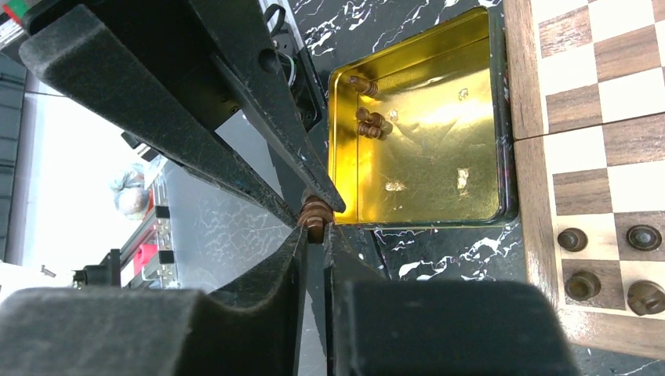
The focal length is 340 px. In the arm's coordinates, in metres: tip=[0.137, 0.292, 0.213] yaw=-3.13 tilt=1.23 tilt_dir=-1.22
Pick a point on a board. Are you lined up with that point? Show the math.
Board: pixel (585, 43)
Spot straight below the gripper: (482, 246)
Offset right in the picture ≈ 0.097 m
Offset up in the picture ≈ 0.134 m
Picture right, in the arm's axes = (cos(yaw), sin(yaw)) = (cos(-3.13), sin(-3.13)) = (-1.000, -0.012)
Picture up, in the arm's axes = (-sin(yaw), cos(yaw)) = (0.012, -1.000)
Move = offset right × picture right + offset up × picture up = 0.097 × (-1.000, -0.012) + 0.134 × (0.012, -1.000) = (-0.095, -0.135) m
Target = tip + move = (0.137, 0.292) + (-0.095, -0.135) = (0.042, 0.157) m
Distance to move = √((-0.095)² + (-0.135)²) = 0.165 m
Lined up (within 0.02 m)? 0.165 ≥ 0.02, so no
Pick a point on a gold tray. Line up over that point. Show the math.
Gold tray: pixel (419, 179)
Spot straight below the gripper: (482, 246)
Offset right in the picture ≈ -0.052 m
Offset up in the picture ≈ 0.069 m
Picture right, in the arm's axes = (cos(yaw), sin(yaw)) = (cos(-3.13), sin(-3.13)) = (-1.000, -0.012)
Picture up, in the arm's axes = (-sin(yaw), cos(yaw)) = (0.012, -1.000)
Move = offset right × picture right + offset up × picture up = -0.052 × (-1.000, -0.012) + 0.069 × (0.012, -1.000) = (0.053, -0.068) m
Target = tip + move = (0.137, 0.292) + (0.053, -0.068) = (0.190, 0.224) m
Distance to move = √(0.053² + (-0.068)²) = 0.086 m
Lined up before the move (within 0.02 m)? 0.086 ≥ 0.02, so no
